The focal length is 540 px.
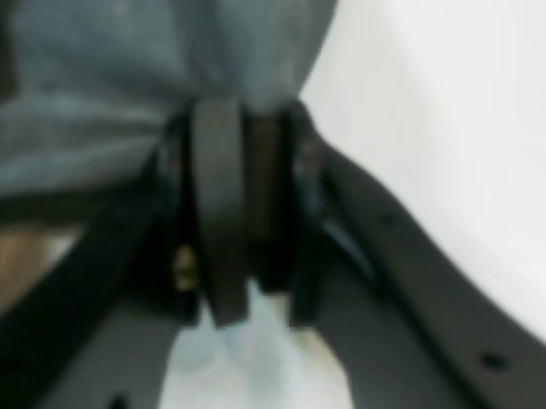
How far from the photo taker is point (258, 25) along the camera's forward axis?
10.8 cm

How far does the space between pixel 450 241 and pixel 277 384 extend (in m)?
0.052

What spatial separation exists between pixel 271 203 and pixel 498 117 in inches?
2.31

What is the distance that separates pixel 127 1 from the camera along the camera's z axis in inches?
4.47

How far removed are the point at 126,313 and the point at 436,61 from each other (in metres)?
0.089

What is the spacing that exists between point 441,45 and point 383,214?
0.188 feet

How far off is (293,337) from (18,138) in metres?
0.076

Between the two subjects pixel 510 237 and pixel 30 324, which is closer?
pixel 30 324

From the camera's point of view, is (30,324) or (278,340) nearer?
(30,324)

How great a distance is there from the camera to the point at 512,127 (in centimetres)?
12.3

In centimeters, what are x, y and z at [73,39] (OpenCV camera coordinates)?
(-4.3, -3.6, 11.4)

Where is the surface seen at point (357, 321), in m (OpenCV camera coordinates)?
(0.013, 0.018, 0.083)

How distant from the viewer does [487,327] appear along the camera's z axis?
65mm

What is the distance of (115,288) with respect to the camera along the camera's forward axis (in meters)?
0.071

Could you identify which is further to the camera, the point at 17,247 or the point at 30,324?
the point at 17,247

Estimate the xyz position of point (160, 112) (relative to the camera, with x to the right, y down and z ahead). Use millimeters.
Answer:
(-24, -20, 115)

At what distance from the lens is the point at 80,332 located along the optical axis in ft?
0.206

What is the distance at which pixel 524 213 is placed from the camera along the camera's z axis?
12.4cm

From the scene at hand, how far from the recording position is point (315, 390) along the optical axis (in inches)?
5.02

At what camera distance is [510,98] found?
12.2cm

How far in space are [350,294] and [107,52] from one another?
0.073 meters
